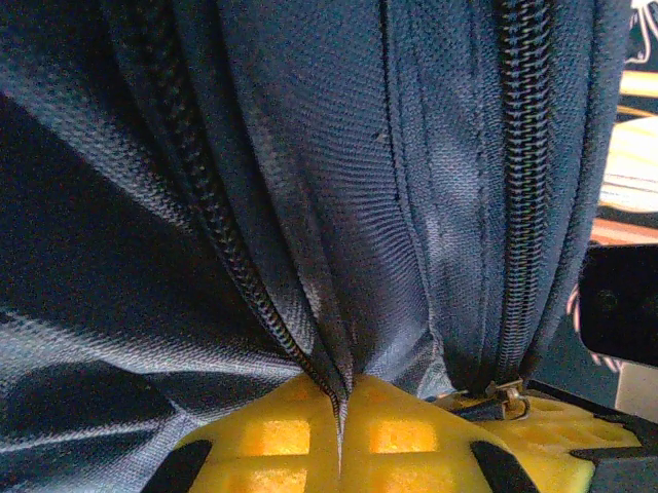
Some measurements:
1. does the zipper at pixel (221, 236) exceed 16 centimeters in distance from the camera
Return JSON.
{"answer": false}
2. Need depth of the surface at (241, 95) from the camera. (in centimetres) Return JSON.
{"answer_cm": 7.0}
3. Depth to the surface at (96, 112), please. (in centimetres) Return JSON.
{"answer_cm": 6.2}
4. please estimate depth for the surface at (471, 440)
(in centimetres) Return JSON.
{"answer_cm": 6.4}
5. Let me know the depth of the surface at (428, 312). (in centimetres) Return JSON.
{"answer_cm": 11.8}
